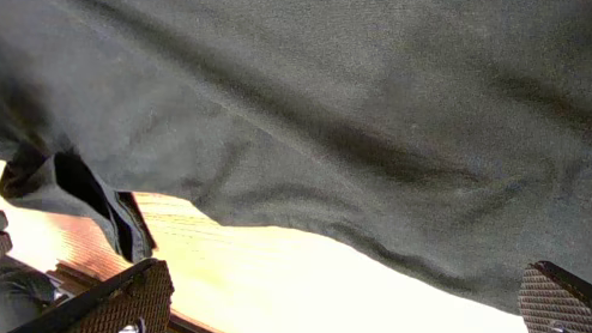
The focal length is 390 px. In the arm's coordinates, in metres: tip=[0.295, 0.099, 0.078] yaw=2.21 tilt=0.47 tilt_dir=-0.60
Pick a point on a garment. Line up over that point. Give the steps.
Garment: at (433, 92)
Spot straight below the gripper: (437, 120)
Offset right in the picture ≈ -0.004 m
Offset up in the picture ≈ 0.012 m
Picture right, in the arm's axes = (cos(yaw), sin(yaw)) = (cos(2.21), sin(2.21)) = (-0.597, 0.803)
Picture up, in the arm's axes = (-sin(yaw), cos(yaw)) = (-0.803, -0.597)
Move = offset right * picture right + offset up * picture up = -0.004 * (-0.597, 0.803) + 0.012 * (-0.803, -0.597) = (-0.007, -0.010) m
Goal = tip + move = (0.295, 0.099) + (-0.007, -0.010) = (0.288, 0.089) m
Distance to move = sqrt((-0.007)^2 + (-0.010)^2) = 0.012 m
Already lined up (within 0.02 m)? 0.012 < 0.02, so yes
